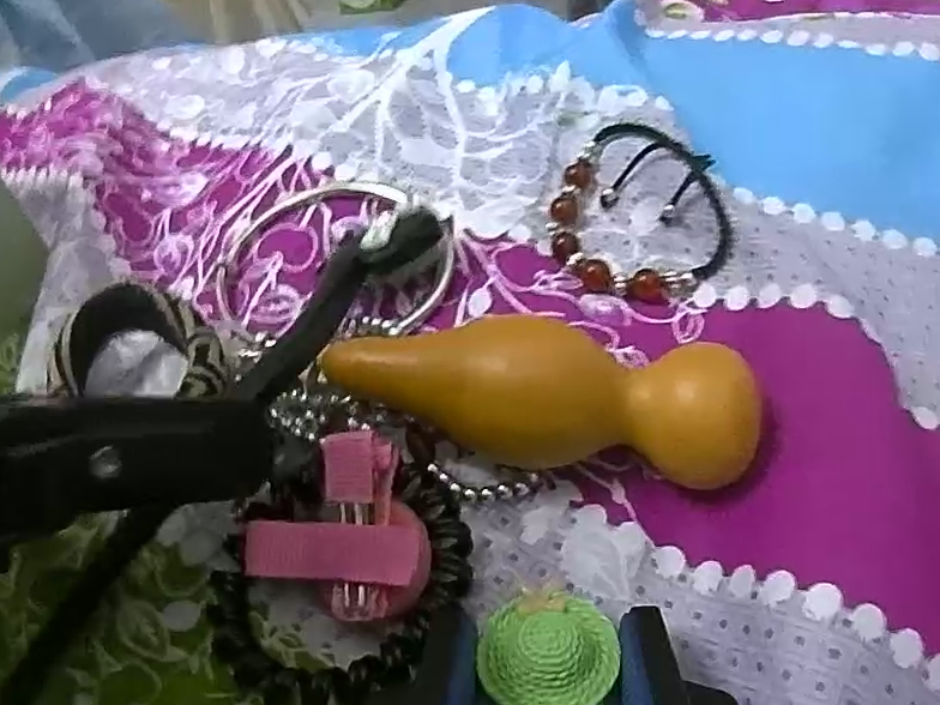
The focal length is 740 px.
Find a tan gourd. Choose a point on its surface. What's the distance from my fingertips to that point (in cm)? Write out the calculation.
Where the fingertips would meet: pixel (544, 642), depth ≈ 12.9 cm
Tan gourd: pixel (522, 389), depth ≈ 13.5 cm
Ahead = object depth − fingertip depth = 13.5 − 12.9 = 0.6 cm
Right of the fingertips ≈ -0.4 cm
Down from the fingertips ≈ -4.6 cm
Distance = √(ahead² + right² + down²) = √(0.6² + (-0.4)² + (-4.6)²) = 4.7 cm
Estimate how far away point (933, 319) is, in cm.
16.4
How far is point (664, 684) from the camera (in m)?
0.097
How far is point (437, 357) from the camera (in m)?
0.139
